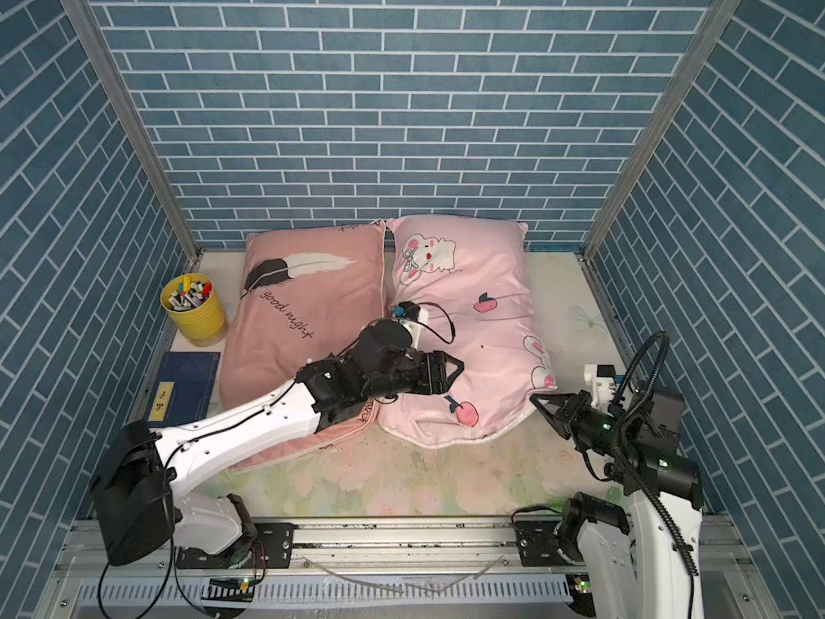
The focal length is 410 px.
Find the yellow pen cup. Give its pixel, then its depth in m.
(191, 299), 0.945 m
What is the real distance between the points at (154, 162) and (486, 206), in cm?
86.3
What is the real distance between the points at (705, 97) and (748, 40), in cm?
10.8
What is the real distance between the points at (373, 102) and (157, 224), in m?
0.637
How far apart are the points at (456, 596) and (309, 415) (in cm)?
47.5
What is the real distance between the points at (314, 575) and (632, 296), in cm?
97.8
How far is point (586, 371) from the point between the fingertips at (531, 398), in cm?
10.6
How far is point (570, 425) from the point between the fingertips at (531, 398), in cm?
10.9
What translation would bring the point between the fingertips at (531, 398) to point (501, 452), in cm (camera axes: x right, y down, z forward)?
-2.5, 13.8, 10.1
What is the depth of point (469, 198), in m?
1.130
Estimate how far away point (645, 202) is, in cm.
101.8
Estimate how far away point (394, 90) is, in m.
0.905
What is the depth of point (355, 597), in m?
0.709
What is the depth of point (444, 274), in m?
1.029
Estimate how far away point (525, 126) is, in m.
0.976
